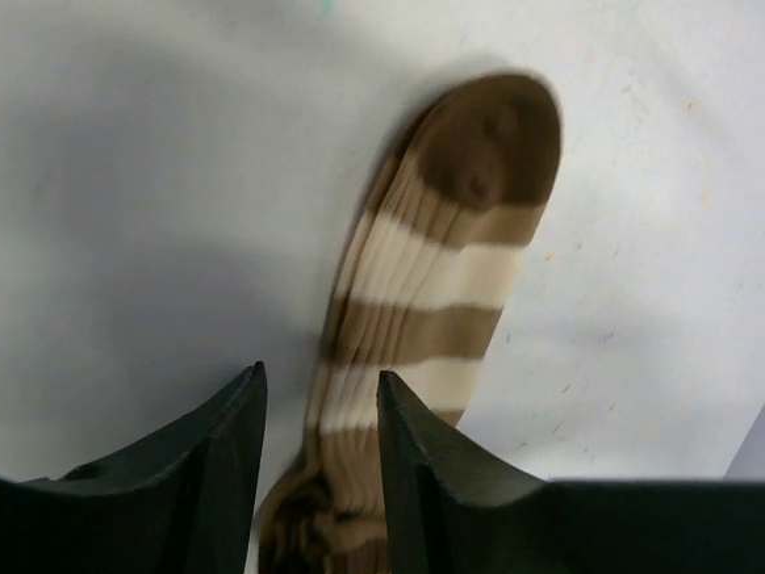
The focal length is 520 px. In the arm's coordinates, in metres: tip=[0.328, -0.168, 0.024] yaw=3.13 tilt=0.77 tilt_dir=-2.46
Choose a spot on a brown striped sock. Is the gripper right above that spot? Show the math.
Brown striped sock: at (447, 223)
Spot straight below the gripper: (295, 359)
Offset right in the image ≈ 0.052 m
Offset up in the image ≈ 0.038 m
Image right, in the arm's axes = (cos(yaw), sin(yaw)) = (cos(3.13), sin(3.13)) = (-1.000, 0.012)
Image up, in the arm's axes = (-sin(yaw), cos(yaw)) = (-0.012, -1.000)
Move = offset right · image right + offset up · image up = 0.052 · (-1.000, 0.012) + 0.038 · (-0.012, -1.000) = (-0.052, -0.037) m
Target = tip + move = (0.328, -0.168) + (-0.052, -0.037) = (0.276, -0.205) m
Distance to move = √((-0.052)² + (-0.037)²) = 0.064 m
Lined up (within 0.02 m)? 0.064 ≥ 0.02, so no
